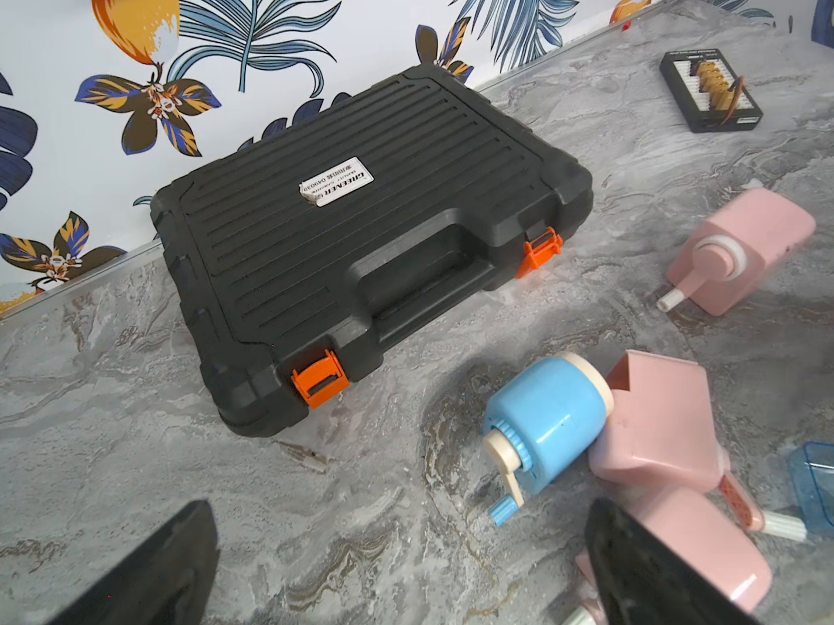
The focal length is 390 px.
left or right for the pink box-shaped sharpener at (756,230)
Right.
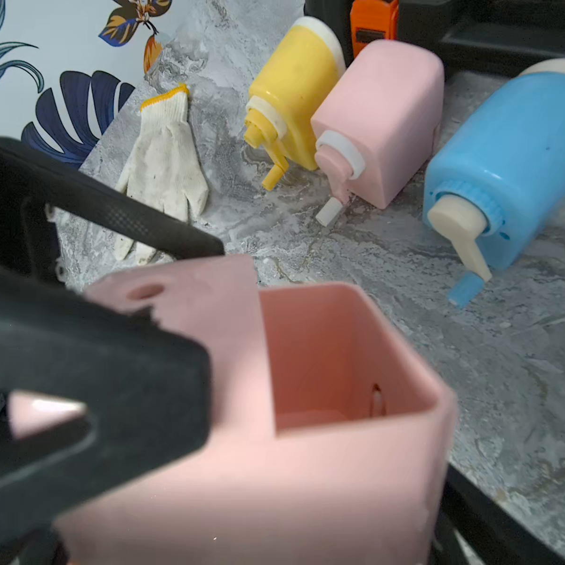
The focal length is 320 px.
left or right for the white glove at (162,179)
Left.
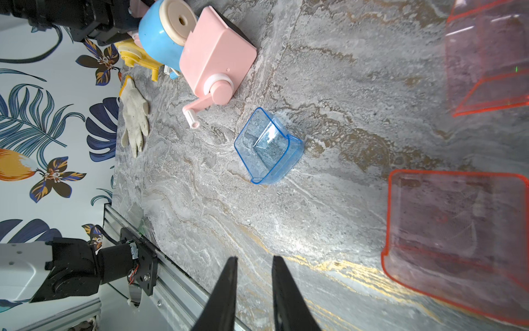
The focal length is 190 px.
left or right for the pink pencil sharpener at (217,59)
Left.
